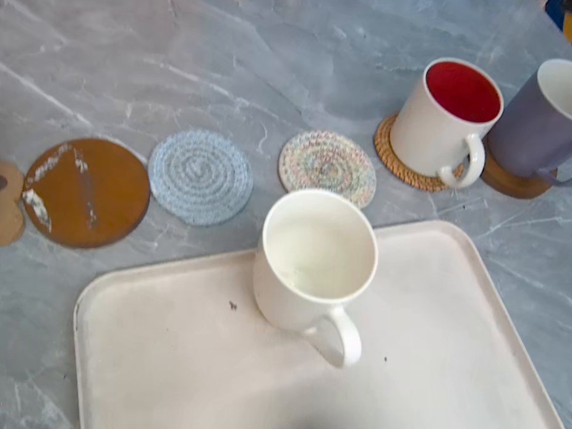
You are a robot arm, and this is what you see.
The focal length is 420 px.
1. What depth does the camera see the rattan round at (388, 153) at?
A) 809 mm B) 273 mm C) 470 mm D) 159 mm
C
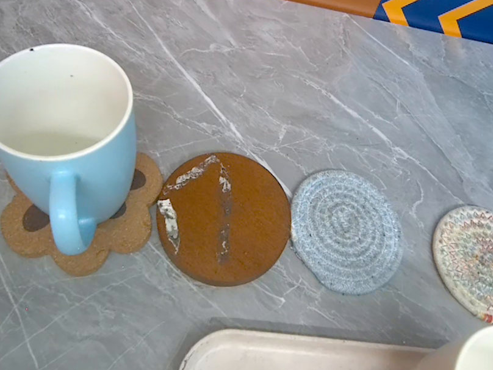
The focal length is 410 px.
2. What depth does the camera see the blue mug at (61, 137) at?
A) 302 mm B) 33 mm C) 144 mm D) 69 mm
A
